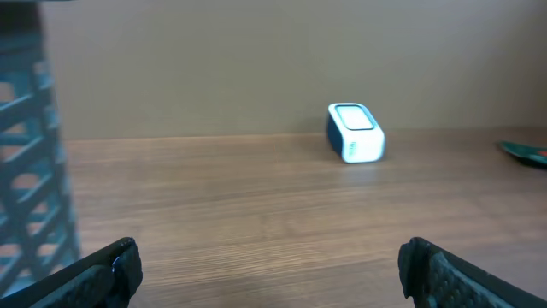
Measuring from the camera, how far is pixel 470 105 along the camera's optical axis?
74.0 centimetres

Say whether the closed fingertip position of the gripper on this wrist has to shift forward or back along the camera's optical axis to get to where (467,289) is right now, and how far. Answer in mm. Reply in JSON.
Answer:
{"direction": "back", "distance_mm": 29}

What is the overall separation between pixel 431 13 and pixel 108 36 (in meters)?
0.65

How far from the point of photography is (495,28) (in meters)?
0.65

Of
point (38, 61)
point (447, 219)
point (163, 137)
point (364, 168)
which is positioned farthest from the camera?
point (163, 137)

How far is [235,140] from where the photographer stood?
610 millimetres

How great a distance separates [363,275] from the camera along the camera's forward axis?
32.3 cm

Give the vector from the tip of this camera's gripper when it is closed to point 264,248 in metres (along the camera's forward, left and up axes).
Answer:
(0.254, 0.013, -0.084)

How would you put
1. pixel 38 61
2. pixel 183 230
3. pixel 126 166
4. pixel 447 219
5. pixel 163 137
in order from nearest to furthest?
1. pixel 38 61
2. pixel 183 230
3. pixel 447 219
4. pixel 126 166
5. pixel 163 137

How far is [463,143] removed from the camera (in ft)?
2.24

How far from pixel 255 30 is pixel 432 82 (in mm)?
457

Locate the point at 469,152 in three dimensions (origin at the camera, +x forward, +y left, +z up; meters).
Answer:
(0.641, -0.453, 0.005)

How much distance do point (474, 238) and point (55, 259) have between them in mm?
478

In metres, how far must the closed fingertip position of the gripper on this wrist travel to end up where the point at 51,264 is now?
0.15

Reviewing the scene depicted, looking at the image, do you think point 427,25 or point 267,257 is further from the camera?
point 427,25

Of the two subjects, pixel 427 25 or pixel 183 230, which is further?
pixel 427 25

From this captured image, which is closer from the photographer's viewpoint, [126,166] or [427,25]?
[126,166]

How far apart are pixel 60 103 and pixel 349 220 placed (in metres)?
0.57

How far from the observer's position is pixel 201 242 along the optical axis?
35.1cm

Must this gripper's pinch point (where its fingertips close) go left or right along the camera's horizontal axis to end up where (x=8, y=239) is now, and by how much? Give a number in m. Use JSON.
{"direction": "left", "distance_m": 0.122}

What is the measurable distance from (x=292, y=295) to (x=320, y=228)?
4.48 inches

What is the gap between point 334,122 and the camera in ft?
1.88

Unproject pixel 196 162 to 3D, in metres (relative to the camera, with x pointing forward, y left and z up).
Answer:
(0.517, 0.147, -0.015)

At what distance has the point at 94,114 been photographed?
0.55 metres

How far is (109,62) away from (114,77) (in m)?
0.03

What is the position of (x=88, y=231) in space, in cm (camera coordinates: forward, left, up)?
(35.3, 24.0, -9.8)

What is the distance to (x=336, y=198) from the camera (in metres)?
0.45
